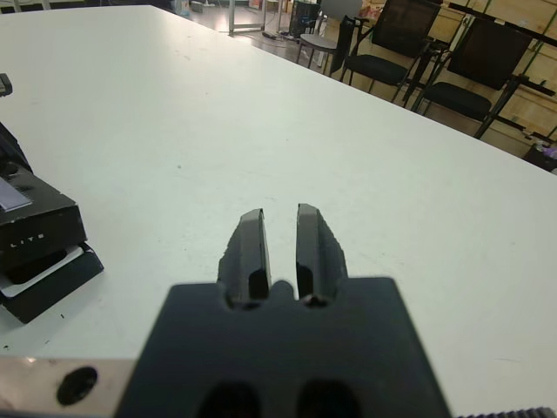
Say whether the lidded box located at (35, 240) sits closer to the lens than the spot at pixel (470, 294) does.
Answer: Yes
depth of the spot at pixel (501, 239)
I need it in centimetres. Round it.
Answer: I'd estimate 28 cm.
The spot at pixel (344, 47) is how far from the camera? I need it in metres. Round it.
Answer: Depth: 2.06 m.
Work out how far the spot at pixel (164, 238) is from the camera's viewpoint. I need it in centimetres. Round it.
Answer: The camera is 20 cm from the spot at pixel (164, 238).
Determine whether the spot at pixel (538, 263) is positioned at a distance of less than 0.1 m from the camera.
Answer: No
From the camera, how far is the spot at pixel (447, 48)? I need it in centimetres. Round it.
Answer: It's 199 cm away.
